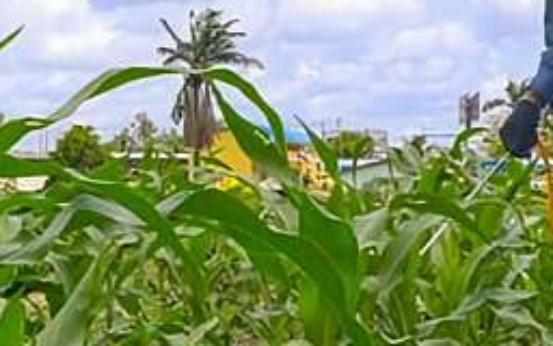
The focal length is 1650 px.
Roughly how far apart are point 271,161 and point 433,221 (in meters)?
0.69

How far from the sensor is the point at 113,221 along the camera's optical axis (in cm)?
182

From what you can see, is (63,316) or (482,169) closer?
(63,316)

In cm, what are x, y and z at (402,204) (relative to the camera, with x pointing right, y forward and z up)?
(22, 283, -5)

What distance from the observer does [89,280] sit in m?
1.98

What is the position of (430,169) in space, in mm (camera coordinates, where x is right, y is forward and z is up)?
(372, 3991, 8)

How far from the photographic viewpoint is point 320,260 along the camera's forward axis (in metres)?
1.83

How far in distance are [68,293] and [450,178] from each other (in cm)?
243

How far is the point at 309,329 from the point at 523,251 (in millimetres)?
1789

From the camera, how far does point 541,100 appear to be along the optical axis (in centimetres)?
419

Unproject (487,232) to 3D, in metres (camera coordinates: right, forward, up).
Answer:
(0.54, 4.24, -0.15)

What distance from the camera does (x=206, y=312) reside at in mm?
3309

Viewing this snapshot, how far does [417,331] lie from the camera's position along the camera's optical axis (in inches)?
113

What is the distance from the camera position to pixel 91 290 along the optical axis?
198cm

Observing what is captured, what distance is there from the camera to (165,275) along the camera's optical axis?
14.6ft

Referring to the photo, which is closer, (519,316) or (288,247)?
(288,247)

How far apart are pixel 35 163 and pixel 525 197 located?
12.3 ft

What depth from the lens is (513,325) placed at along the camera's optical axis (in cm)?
386

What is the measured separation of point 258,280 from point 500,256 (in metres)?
0.58

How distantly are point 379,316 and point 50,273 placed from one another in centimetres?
87

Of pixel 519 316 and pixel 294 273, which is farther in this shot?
pixel 519 316

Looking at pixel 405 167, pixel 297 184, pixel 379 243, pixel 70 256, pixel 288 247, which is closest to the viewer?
pixel 288 247

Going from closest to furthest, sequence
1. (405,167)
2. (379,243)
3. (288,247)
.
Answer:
1. (288,247)
2. (379,243)
3. (405,167)
